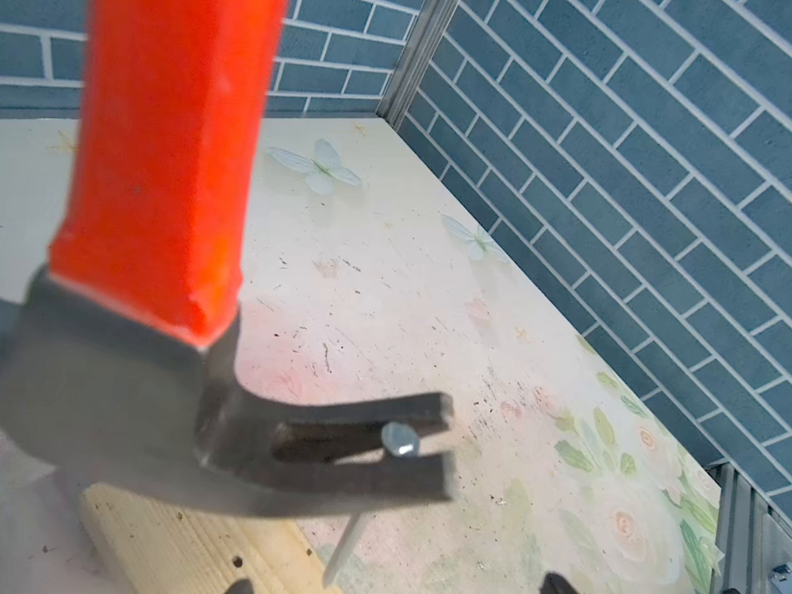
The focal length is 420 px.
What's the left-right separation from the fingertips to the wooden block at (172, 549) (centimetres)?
Maybe 11.0 cm to the left.
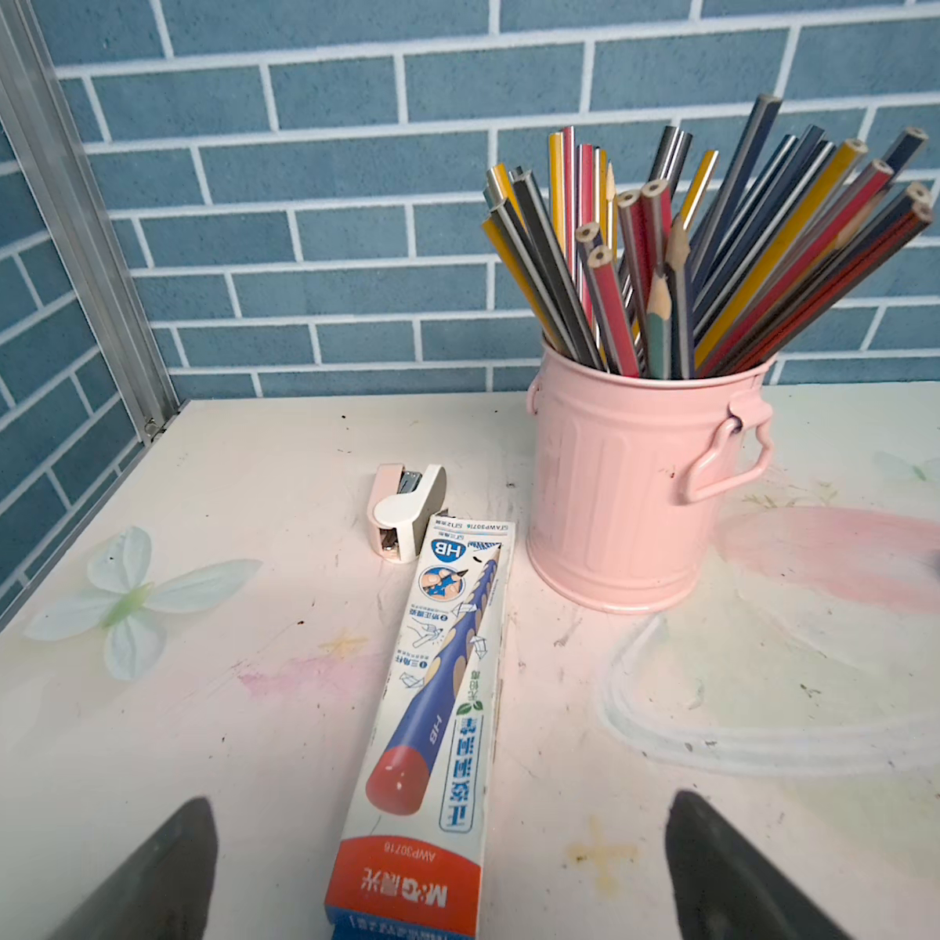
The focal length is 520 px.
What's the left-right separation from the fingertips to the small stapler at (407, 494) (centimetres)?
Maybe 1.8 cm to the left.
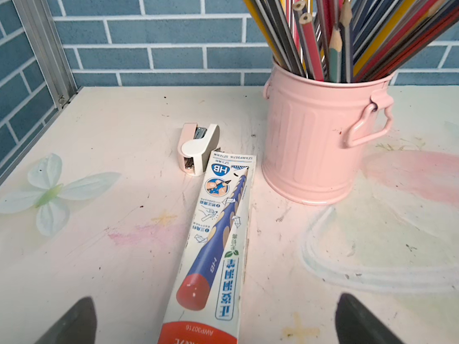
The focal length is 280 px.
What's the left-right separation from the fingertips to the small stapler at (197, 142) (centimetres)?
Maybe 1.8 cm to the left.
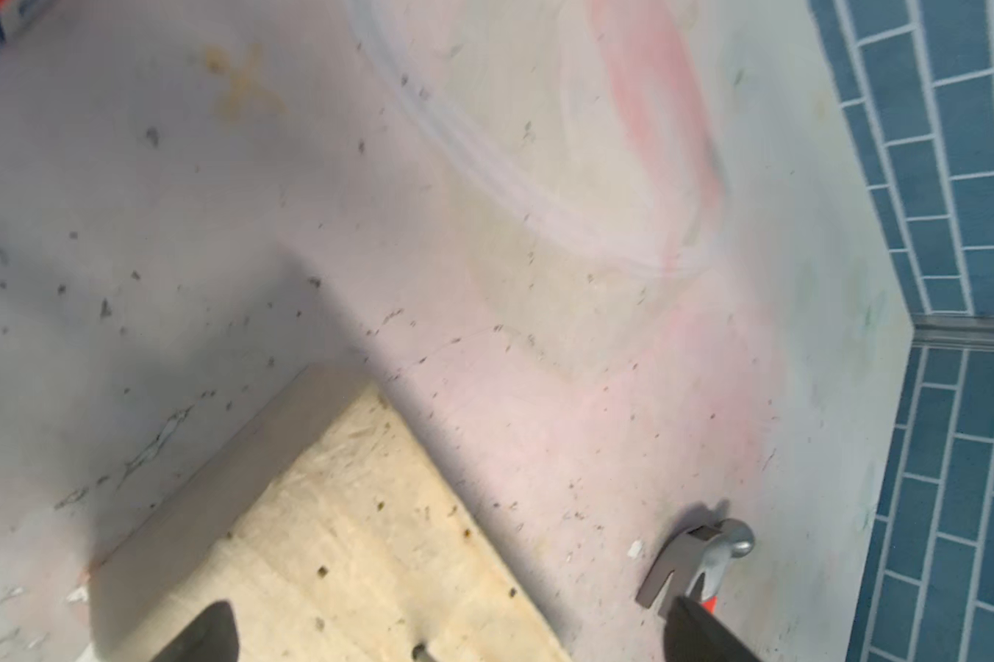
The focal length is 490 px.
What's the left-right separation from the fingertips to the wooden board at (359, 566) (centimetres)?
Maybe 2.3 cm to the left.
